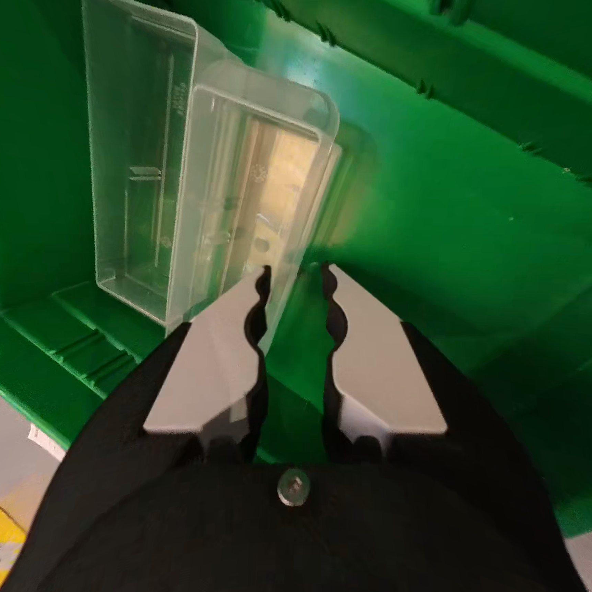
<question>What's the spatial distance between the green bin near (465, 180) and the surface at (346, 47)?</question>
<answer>about 2.9 in</answer>
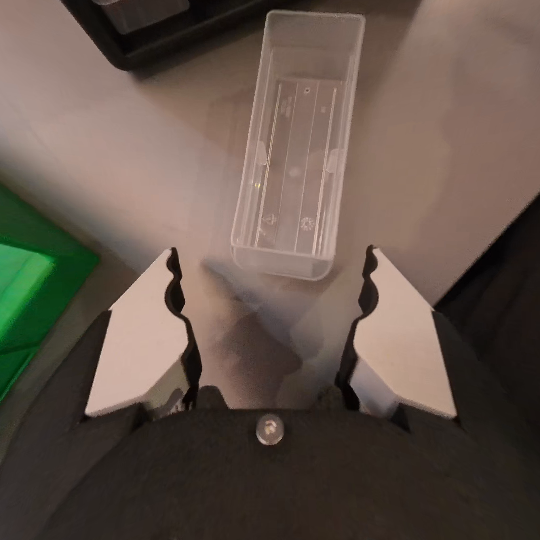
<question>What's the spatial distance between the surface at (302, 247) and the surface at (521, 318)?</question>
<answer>about 5.8 in</answer>
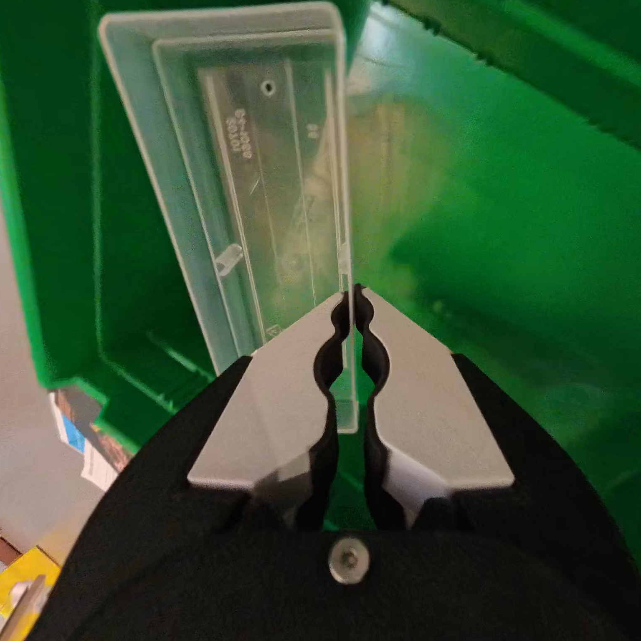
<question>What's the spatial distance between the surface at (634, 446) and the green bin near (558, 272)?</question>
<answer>about 4.0 in</answer>
